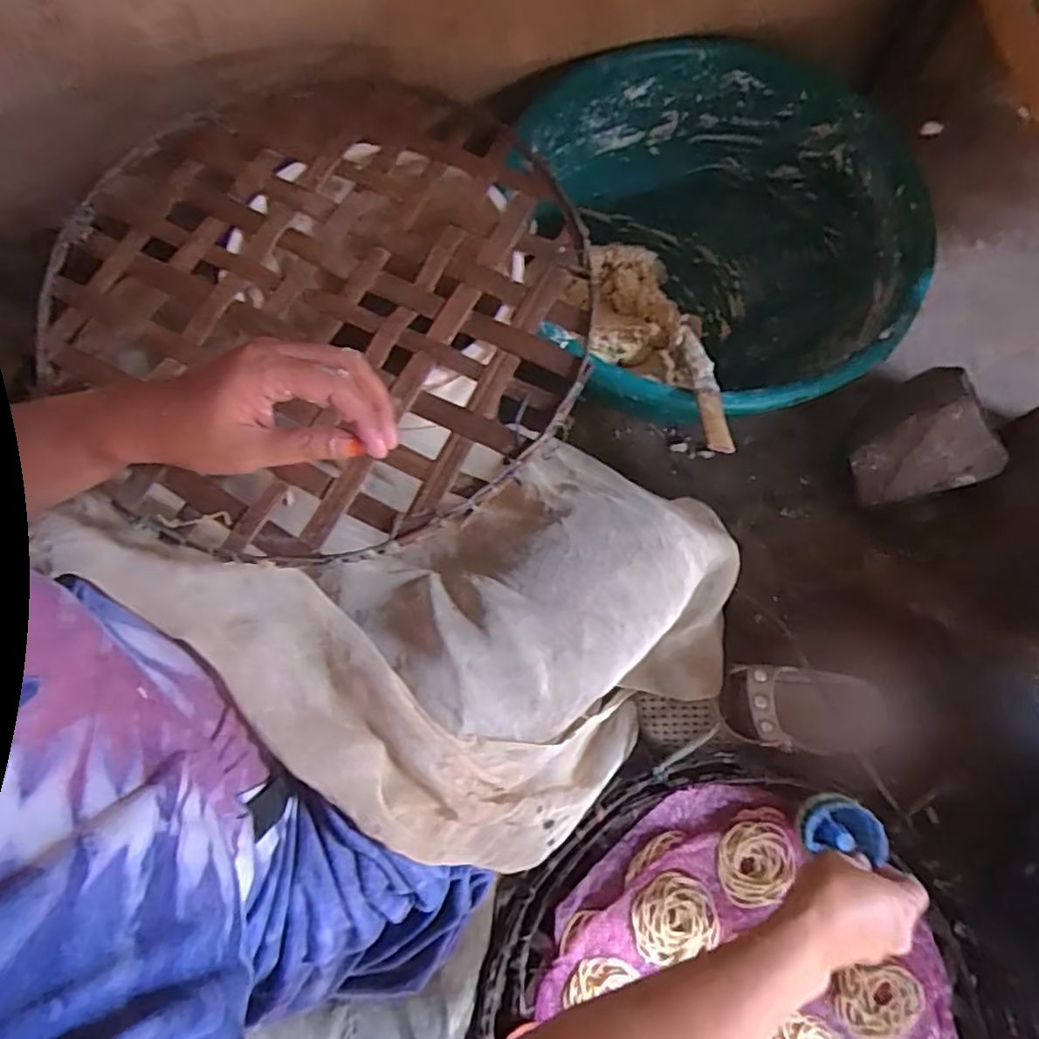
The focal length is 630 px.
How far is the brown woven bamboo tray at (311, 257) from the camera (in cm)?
47.8
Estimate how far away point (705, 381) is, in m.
0.558
